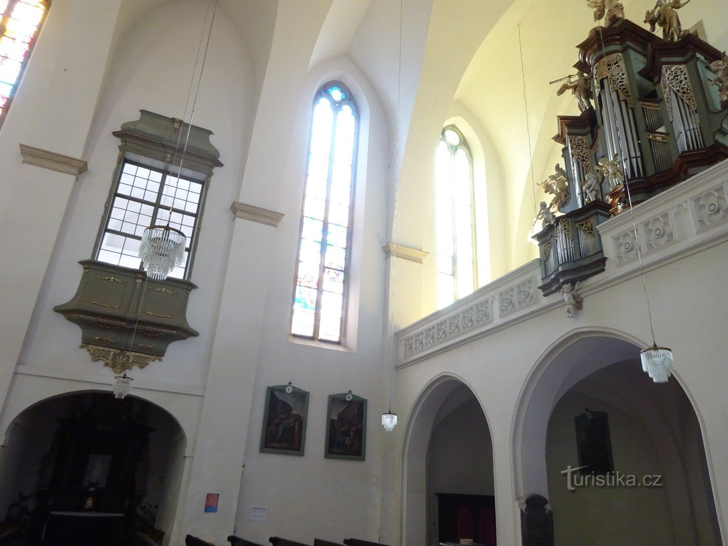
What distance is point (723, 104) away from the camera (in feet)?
25.3

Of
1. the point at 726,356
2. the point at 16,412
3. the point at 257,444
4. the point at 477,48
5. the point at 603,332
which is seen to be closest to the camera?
the point at 726,356

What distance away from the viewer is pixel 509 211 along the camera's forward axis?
14.8 metres

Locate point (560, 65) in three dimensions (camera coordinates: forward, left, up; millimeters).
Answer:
(13352, -4657, 4907)

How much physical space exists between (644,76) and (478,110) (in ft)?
22.0

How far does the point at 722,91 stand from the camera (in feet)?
25.9

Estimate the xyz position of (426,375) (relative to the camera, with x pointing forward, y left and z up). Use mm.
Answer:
(10539, -1158, -1922)

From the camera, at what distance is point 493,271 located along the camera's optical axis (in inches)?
557

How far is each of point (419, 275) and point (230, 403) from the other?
5000 mm

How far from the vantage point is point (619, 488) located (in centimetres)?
1116

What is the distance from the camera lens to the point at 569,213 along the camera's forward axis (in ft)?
25.1

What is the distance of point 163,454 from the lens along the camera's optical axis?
11.6 m

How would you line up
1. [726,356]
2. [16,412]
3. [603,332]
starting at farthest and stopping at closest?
1. [16,412]
2. [603,332]
3. [726,356]

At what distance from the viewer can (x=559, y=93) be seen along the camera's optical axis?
10367mm

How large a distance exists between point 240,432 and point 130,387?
2023mm

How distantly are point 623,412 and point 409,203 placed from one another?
632 cm

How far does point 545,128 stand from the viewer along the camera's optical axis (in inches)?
556

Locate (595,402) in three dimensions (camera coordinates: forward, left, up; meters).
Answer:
(11.61, -4.77, -2.67)

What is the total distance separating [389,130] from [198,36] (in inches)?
192

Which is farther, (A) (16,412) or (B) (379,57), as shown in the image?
(B) (379,57)

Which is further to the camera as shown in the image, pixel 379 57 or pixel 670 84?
pixel 379 57

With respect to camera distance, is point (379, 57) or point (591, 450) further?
point (379, 57)

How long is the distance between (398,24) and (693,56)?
21.8ft
